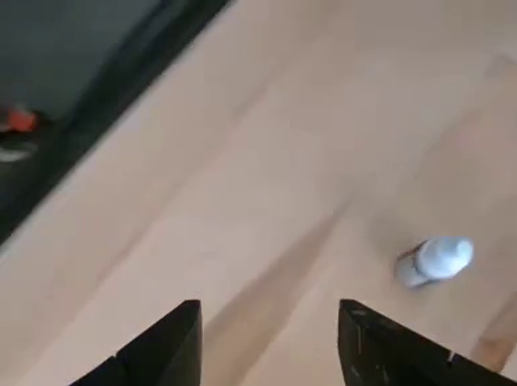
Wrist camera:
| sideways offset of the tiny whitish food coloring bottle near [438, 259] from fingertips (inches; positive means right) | 3 |
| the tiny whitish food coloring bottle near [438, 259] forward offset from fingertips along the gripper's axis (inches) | 3 |
